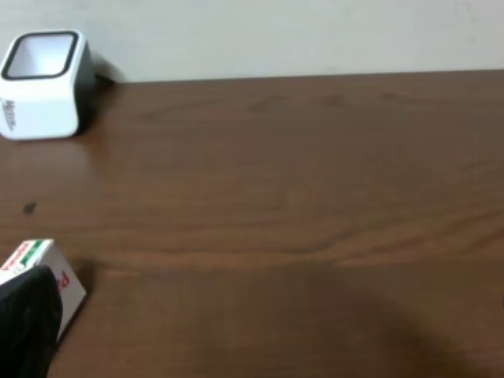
Question: to reach the small white box-shaped scanner do the jaws go right? Yes or no?
Answer: no

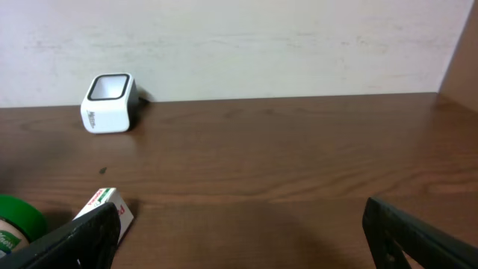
Question: to reach the box @ x=107, y=194 do the jaws go right? Yes or no?
Answer: no

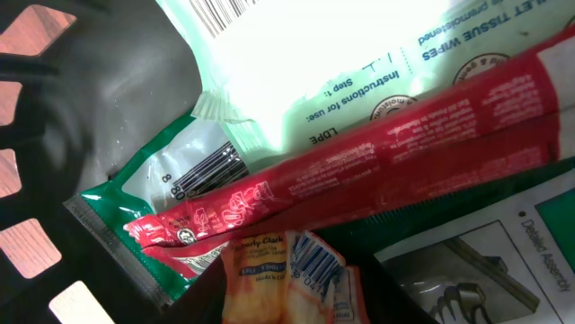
Question: to reach the barcode @ x=220, y=169 do the jaws go right? Yes or no?
Answer: no

